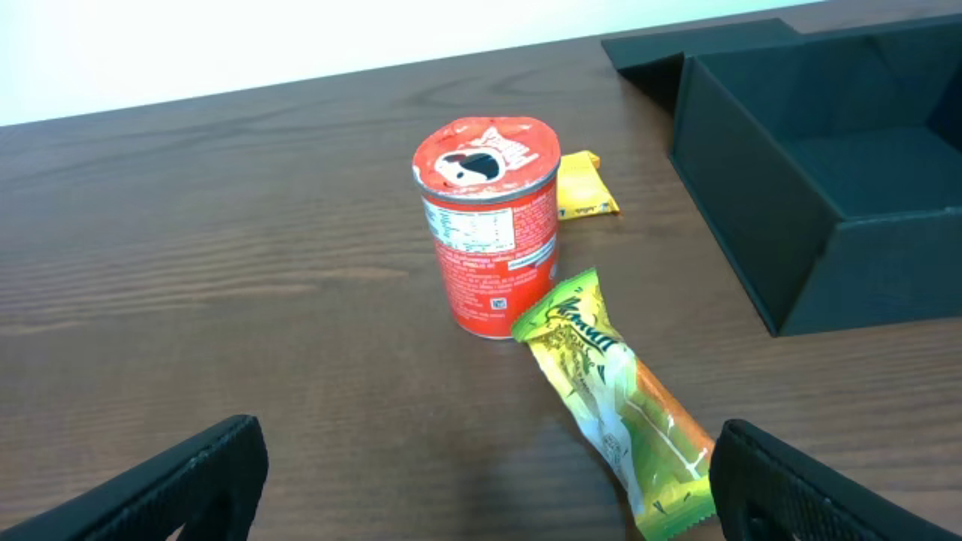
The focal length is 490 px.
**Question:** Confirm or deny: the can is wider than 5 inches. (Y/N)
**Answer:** N

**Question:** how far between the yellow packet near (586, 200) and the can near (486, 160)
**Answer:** That's roughly 5.2 inches.

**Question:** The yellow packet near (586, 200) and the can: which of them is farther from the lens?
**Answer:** The yellow packet, by depth.

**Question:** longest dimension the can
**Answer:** It's about 4.6 inches long.

